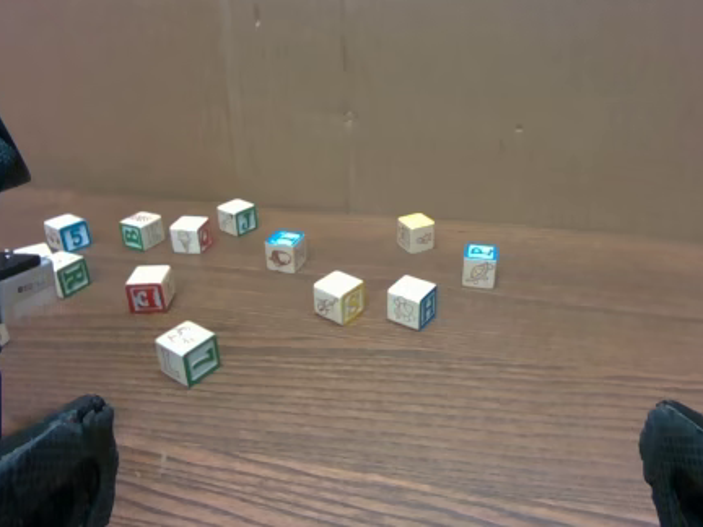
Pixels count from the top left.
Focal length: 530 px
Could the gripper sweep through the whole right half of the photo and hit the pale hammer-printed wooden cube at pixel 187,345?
No
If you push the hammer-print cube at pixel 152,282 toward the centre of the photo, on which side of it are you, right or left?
Left
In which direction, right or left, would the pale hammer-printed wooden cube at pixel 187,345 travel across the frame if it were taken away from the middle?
Left
